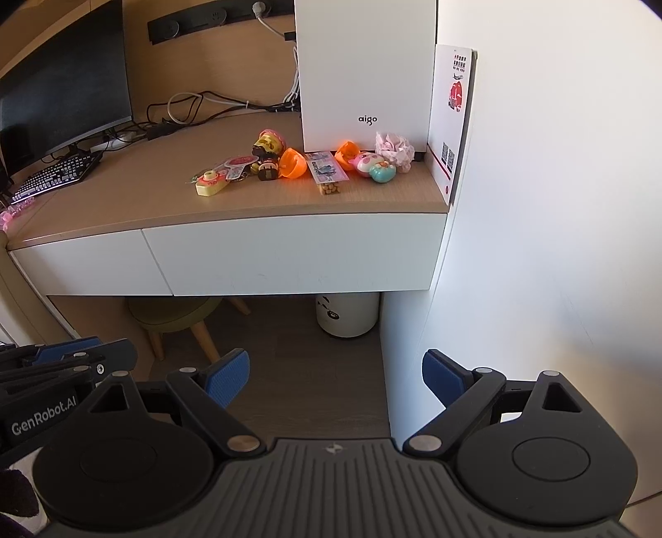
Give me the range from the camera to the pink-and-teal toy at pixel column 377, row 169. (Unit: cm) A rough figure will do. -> 43 cm
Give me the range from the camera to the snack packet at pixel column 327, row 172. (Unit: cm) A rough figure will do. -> 43 cm
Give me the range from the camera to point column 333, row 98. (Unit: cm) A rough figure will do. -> 42 cm
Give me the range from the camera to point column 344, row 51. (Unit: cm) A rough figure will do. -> 37 cm
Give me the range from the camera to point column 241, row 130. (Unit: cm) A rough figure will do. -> 68 cm
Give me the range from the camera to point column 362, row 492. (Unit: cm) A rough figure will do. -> 4 cm
